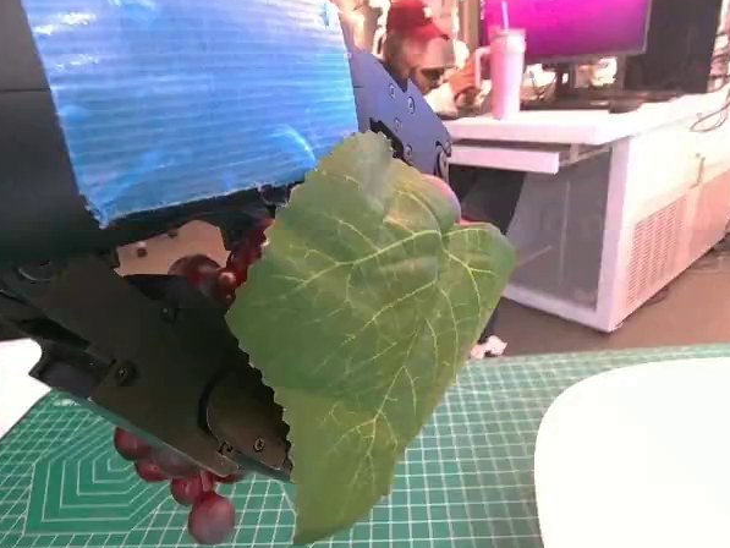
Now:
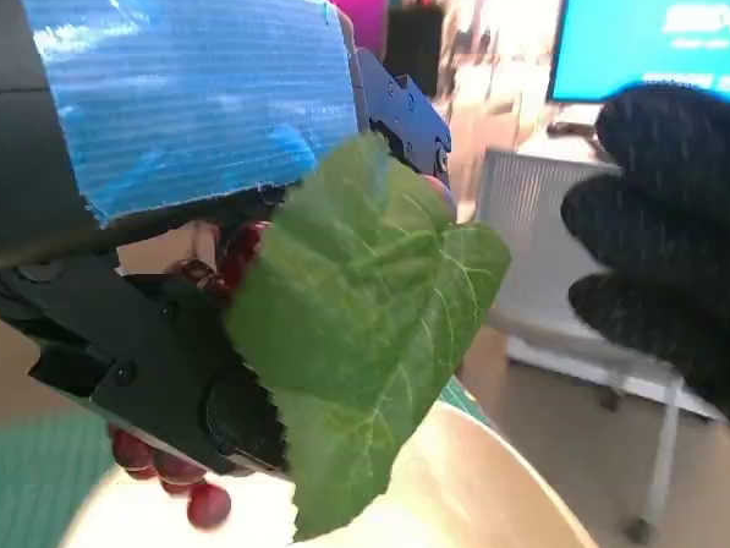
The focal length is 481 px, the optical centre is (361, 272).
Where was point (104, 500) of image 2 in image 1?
[546, 437]
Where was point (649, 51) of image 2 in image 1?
out of view
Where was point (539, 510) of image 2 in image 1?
out of view
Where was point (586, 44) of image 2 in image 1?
out of view
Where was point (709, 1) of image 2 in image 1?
out of view
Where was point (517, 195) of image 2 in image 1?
out of view
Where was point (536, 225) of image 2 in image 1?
out of view
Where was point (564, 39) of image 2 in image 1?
out of view
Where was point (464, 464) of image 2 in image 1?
out of view
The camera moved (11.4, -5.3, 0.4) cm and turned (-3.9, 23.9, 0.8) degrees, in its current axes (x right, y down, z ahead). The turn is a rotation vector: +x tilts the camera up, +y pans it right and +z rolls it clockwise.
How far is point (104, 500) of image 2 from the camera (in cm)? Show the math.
Same point in image 1: (546, 437)
Lens distortion: small
Corrected for the turn = (546, 437) rotated by (3.9, -23.9, -0.8) degrees = (337, 390)
Parallax in x = 337 − 104 = 233 px
Pixels from centre = 337 − 361 = -24 px
Depth = (focal length × move right − pixels from centre × move ahead) ÷ parallax = (481 × 11.4 − (-24) × 0.4) ÷ 233 = (5483.4 − (-9.6)) ÷ 233 = 5493 ÷ 233 = 23.6 cm
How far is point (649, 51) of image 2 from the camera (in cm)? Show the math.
Same point in image 1: out of view, so can't triangulate
Depth by eye ≈ 102.0 cm
